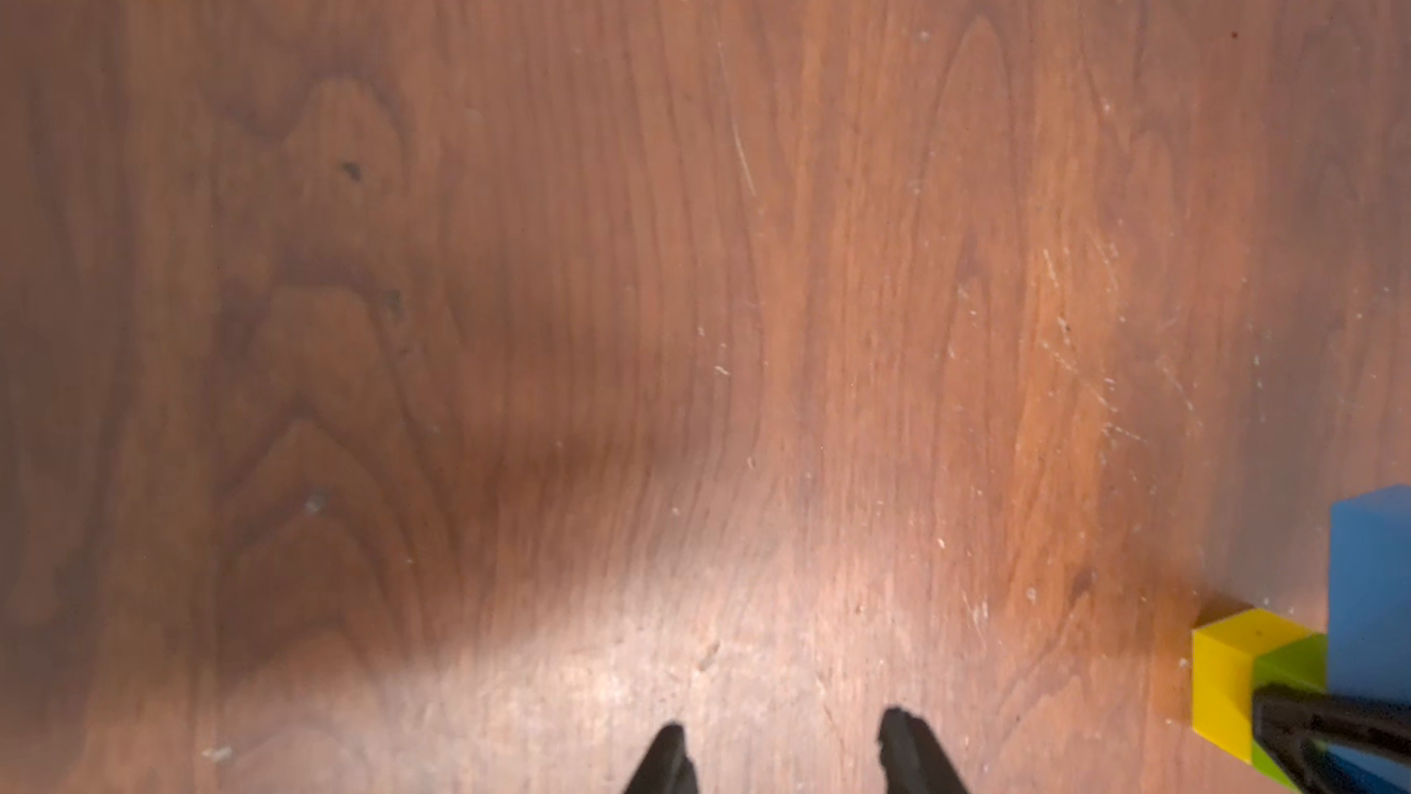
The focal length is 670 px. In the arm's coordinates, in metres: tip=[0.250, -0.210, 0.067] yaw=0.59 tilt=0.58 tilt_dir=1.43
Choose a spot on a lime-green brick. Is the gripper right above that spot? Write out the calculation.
Lime-green brick: pixel (1291, 665)
Going straight down, the gripper lands at: (706, 586)
Offset right in the picture ≈ 0.162 m
Offset up in the picture ≈ -0.037 m
Picture right, in the arm's axes = (cos(yaw), sin(yaw)) = (cos(0.59), sin(0.59)) = (0.831, 0.556)
Picture up, in the arm's axes = (-sin(yaw), cos(yaw)) = (-0.556, 0.831)
Move = offset right × picture right + offset up × picture up = 0.162 × (0.831, 0.556) + (-0.037) × (-0.556, 0.831) = (0.155, 0.059) m
Goal = tip + move = (0.250, -0.210) + (0.155, 0.059) = (0.405, -0.151) m
Distance to move = √(0.155² + 0.059²) = 0.166 m
Lined up (within 0.02 m)? 0.166 ≥ 0.02, so no
